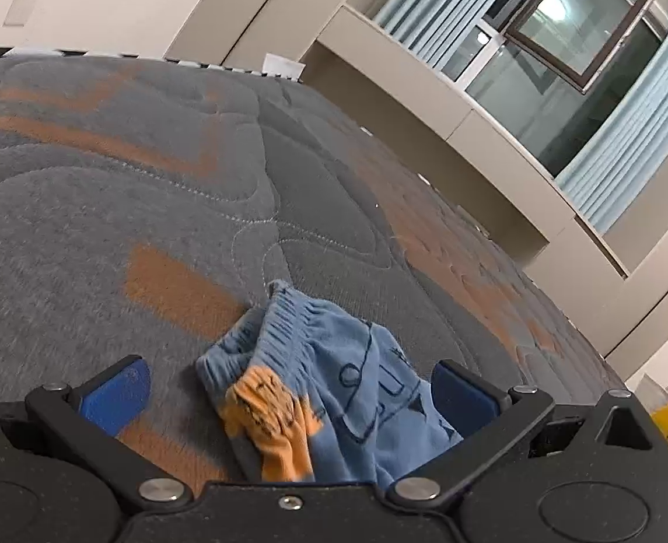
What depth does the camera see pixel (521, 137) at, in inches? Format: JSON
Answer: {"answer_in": 96}
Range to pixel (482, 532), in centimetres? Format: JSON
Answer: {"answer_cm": 5}
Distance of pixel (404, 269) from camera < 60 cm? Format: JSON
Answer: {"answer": true}
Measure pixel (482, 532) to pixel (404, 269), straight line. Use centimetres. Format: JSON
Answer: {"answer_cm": 45}
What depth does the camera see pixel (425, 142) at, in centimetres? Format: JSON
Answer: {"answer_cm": 209}
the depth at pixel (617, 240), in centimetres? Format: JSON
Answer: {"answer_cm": 207}
